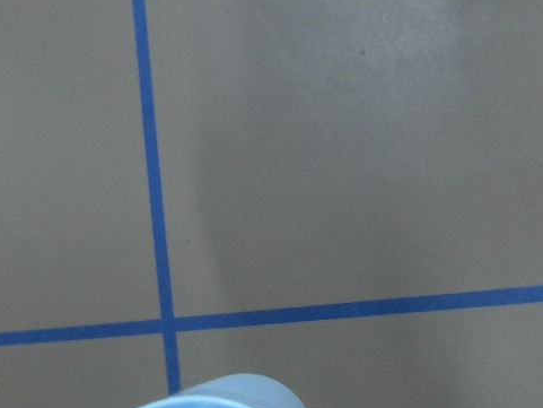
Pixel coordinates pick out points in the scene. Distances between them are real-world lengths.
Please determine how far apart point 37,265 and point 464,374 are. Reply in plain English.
Point 37,265 and point 464,374 sit about 0.311 m from each other.

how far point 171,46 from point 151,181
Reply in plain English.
The distance separating point 171,46 and point 151,181 is roughly 0.097 m.

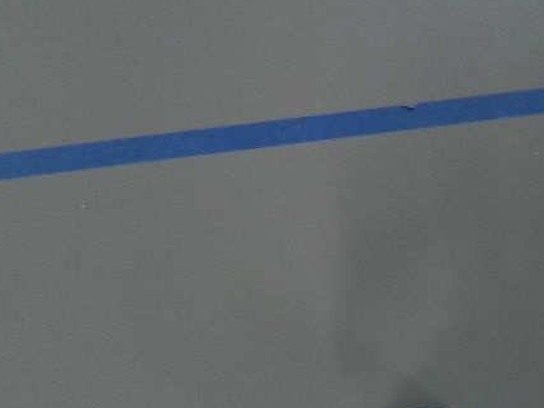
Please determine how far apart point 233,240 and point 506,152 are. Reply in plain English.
Point 233,240 and point 506,152 sit about 0.112 m from each other.

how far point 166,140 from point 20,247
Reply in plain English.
The distance separating point 166,140 and point 20,247 is roughly 0.068 m.

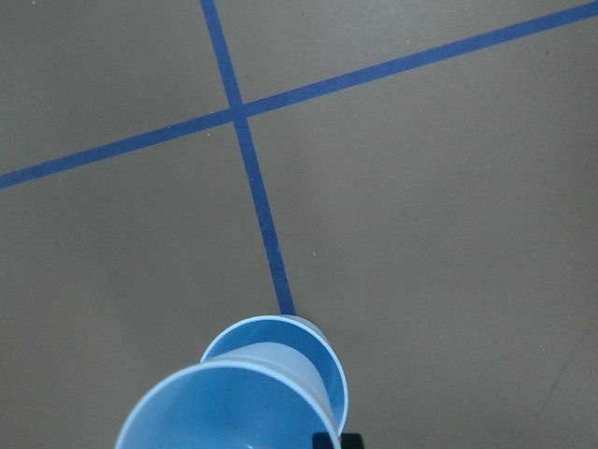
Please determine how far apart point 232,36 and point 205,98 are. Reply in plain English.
Point 232,36 and point 205,98 sit about 0.050 m from each other.

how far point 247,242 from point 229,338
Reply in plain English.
The distance separating point 247,242 and point 229,338 is roughly 0.066 m.

